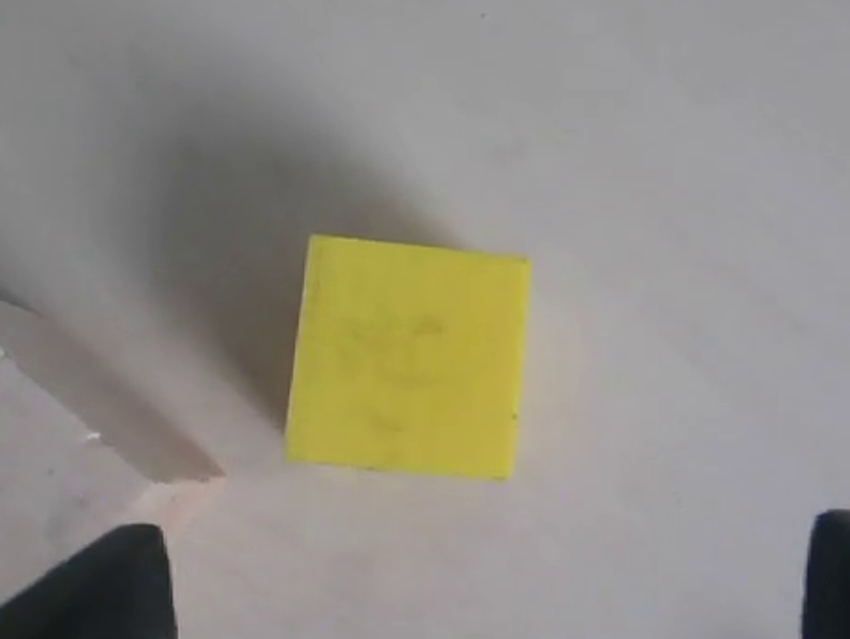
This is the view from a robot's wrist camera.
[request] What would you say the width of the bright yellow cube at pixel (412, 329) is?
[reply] 57 mm.
